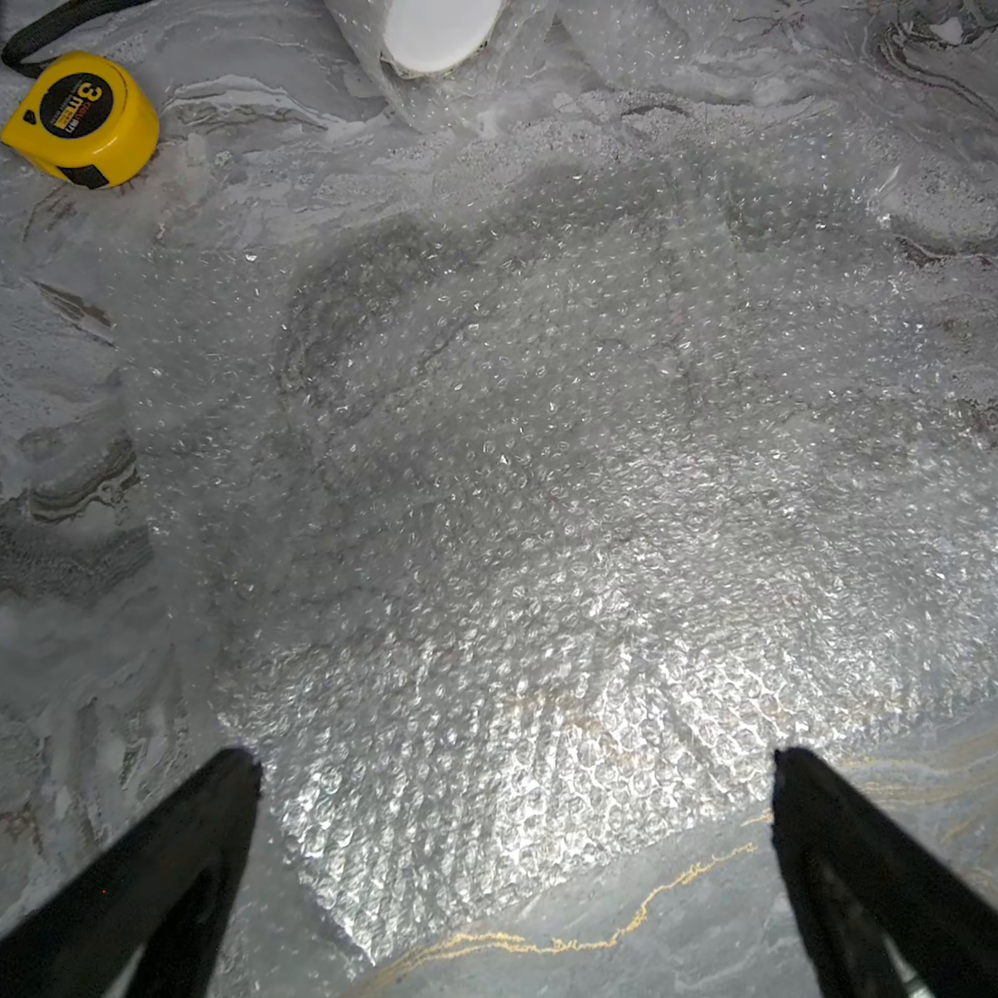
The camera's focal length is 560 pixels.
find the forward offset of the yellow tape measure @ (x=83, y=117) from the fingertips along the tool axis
24.9 cm
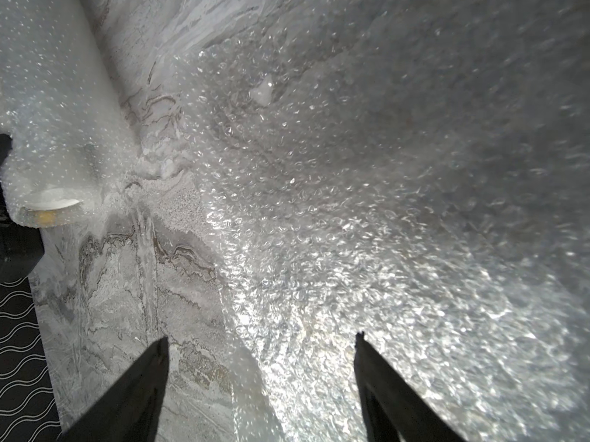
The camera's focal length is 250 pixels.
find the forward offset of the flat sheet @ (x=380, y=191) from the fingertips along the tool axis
7.2 cm
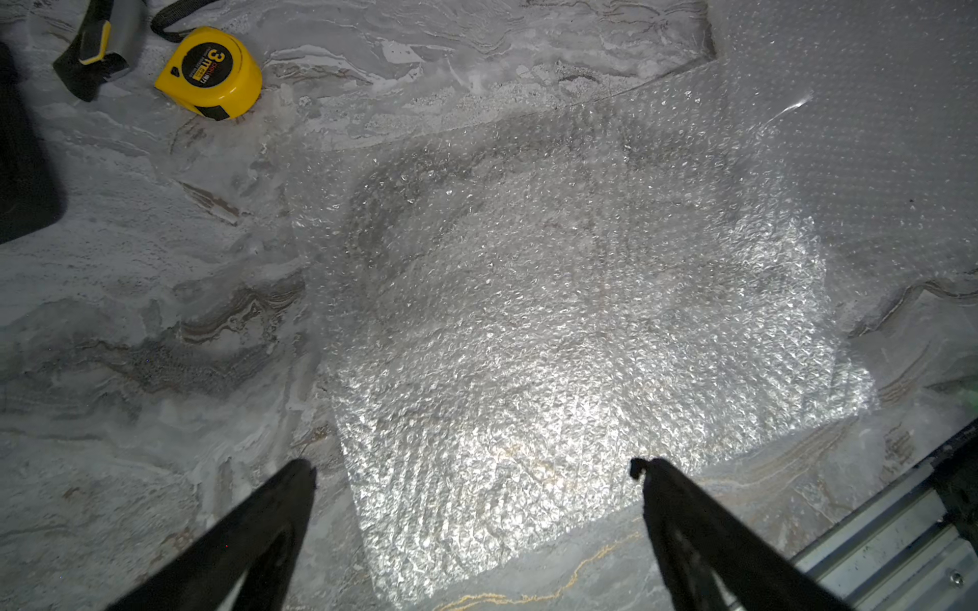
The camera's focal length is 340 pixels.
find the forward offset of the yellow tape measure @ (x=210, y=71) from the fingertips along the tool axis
22.3 cm
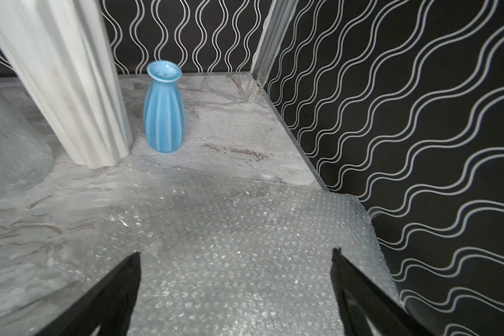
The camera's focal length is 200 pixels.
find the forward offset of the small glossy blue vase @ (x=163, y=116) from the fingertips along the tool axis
19.0 cm
